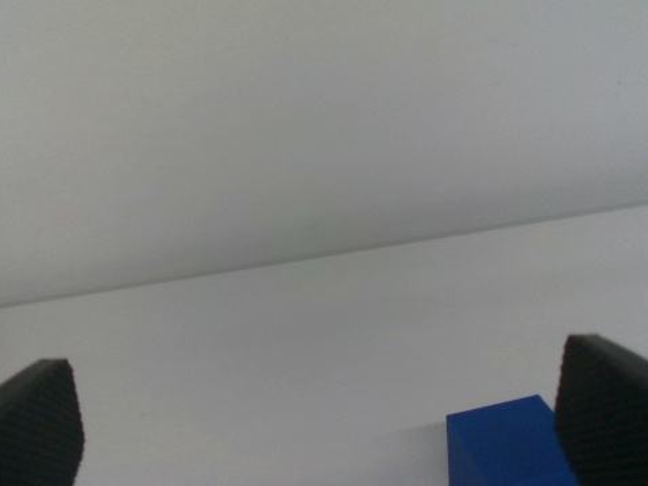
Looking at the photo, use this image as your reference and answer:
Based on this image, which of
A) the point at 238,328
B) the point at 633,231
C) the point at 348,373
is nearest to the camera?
the point at 348,373

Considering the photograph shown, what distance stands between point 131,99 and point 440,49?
287mm

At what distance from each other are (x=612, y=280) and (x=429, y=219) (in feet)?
0.650

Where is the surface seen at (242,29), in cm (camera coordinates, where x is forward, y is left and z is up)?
(53.5, 7.2, 18.8)

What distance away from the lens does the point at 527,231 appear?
600mm

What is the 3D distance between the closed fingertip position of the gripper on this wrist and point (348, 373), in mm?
319

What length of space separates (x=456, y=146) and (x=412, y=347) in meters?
0.254

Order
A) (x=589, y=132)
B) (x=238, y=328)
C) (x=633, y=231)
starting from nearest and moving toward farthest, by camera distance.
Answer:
(x=238, y=328)
(x=633, y=231)
(x=589, y=132)

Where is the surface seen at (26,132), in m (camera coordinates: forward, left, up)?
(0.539, 0.266, 0.098)

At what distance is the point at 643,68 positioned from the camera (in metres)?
0.620

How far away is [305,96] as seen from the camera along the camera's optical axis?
0.571 m

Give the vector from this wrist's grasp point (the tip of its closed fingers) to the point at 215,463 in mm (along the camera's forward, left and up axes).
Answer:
(247, 65, -104)

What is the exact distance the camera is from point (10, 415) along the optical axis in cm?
9.2

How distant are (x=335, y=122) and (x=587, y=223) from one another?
0.856 ft

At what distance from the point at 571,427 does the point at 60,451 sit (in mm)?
94

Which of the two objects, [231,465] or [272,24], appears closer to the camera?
[231,465]

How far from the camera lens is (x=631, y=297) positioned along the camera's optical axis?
1.569ft

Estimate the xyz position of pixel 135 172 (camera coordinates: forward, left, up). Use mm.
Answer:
(572, 178, 67)

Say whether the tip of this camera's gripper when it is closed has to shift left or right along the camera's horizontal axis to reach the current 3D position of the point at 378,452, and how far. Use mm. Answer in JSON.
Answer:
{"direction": "right", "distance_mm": 33}

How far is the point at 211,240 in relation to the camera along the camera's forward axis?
617mm

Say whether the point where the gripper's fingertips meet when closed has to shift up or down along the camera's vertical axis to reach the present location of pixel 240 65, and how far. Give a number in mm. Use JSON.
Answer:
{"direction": "up", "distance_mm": 189}

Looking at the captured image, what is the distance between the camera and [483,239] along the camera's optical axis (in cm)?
59.5

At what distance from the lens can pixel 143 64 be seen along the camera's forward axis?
53.2 cm

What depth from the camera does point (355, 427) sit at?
0.383 m

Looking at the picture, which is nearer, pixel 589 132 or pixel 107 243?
pixel 107 243

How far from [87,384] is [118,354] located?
38mm

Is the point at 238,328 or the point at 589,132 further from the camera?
the point at 589,132
